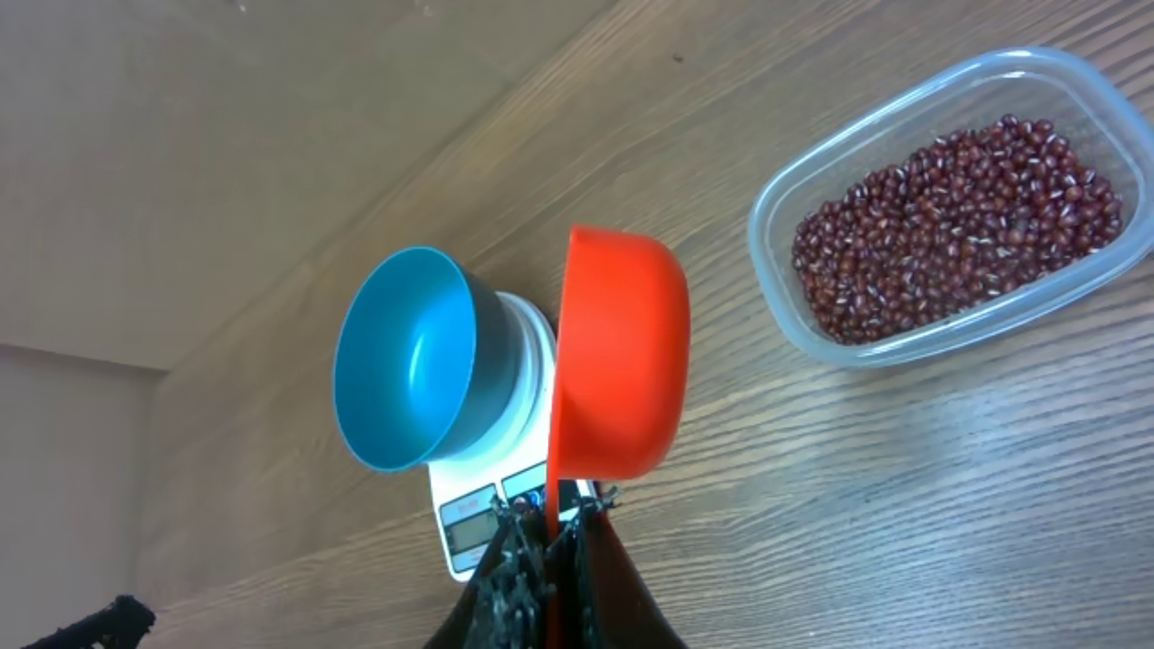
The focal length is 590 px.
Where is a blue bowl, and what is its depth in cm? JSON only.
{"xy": [426, 361], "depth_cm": 50.1}
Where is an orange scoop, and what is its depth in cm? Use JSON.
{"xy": [622, 339], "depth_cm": 9.5}
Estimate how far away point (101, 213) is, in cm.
63.2
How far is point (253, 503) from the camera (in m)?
0.714
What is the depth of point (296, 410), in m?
0.700
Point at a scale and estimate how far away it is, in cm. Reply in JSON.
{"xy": [498, 467], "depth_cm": 45.4}
